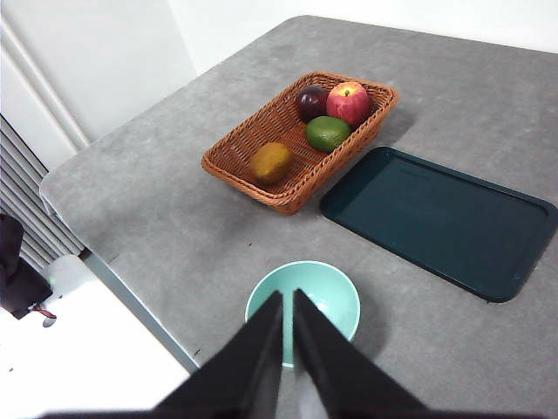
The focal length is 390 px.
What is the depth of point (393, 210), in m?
0.533
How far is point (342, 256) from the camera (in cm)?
50.5
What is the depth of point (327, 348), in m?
0.086
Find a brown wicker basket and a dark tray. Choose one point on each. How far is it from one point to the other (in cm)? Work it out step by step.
Brown wicker basket: at (275, 122), depth: about 67.8 cm
Dark tray: at (479, 233), depth: about 48.1 cm
Difference across the image: about 31.0 cm
Depth difference = 67.8 - 48.1 = 19.7 cm
Straight-line distance = sqrt(difference across the image^2 + depth difference^2) = sqrt(31.0^2 + 19.7^2) = 36.7 cm
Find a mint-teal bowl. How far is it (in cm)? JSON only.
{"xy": [328, 287], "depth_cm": 44.1}
